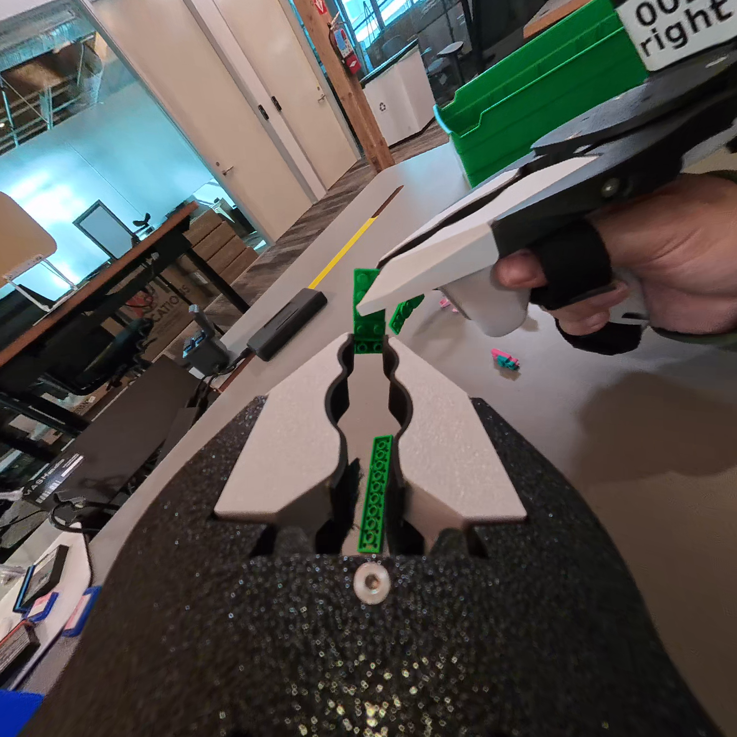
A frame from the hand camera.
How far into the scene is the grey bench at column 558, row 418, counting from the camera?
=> 18.9 centimetres
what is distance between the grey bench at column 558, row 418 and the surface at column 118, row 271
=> 169.0 centimetres
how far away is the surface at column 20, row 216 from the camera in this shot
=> 113.0 centimetres
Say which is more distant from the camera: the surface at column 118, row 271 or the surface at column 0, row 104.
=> the surface at column 0, row 104
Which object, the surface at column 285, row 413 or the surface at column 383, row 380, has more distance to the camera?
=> the surface at column 383, row 380
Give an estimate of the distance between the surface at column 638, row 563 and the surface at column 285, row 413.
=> 16.4 centimetres
